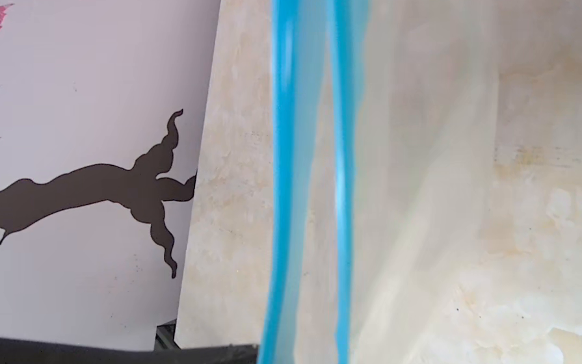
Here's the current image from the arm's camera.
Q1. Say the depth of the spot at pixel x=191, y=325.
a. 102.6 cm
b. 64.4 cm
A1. b.

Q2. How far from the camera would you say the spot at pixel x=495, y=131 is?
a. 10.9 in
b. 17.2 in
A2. a.

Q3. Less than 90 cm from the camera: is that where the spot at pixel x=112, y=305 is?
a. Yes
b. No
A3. a.

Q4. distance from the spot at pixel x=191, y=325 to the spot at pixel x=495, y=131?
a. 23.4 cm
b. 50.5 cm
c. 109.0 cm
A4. b.

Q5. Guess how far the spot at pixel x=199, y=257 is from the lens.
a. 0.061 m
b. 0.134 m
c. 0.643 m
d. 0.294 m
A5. c.

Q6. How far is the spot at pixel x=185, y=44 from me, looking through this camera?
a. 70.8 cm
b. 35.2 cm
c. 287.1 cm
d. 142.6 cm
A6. a.

